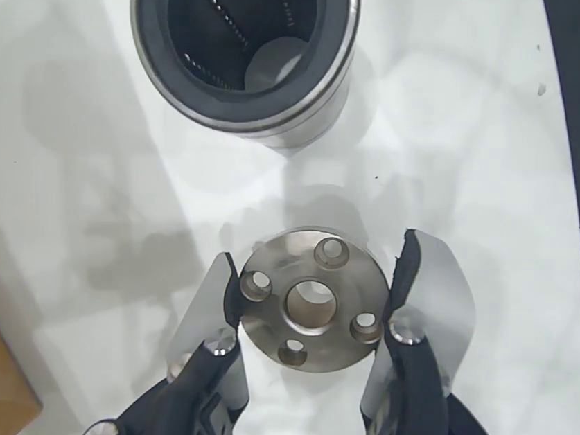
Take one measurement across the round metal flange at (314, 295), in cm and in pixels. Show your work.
Physical size ≈ 5.1 cm
Edge pixels: (314, 228), (314, 371)
Size in pixels = 371 − 228 = 143 px
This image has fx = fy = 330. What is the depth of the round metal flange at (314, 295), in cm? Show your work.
Depth = focal length × physical size / size in pixels = 330 × 5.1 / 143 = 11.8 cm
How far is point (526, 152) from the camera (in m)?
0.13
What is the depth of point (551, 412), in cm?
15.5
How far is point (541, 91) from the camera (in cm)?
12.2
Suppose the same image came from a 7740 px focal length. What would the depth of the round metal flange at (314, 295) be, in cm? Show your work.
Depth = focal length × physical size / size in pixels = 7740 × 5.1 / 143 = 276.0 cm
